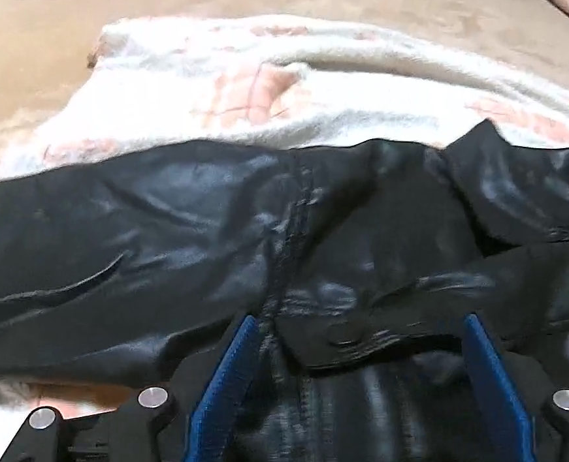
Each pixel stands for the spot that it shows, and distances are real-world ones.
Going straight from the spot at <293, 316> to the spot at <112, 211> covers 0.127 meters.
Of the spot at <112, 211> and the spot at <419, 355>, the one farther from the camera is the spot at <112, 211>.
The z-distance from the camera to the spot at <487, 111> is 0.404 meters.
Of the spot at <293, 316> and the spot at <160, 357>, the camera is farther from the spot at <293, 316>.
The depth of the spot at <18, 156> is 0.277 meters.
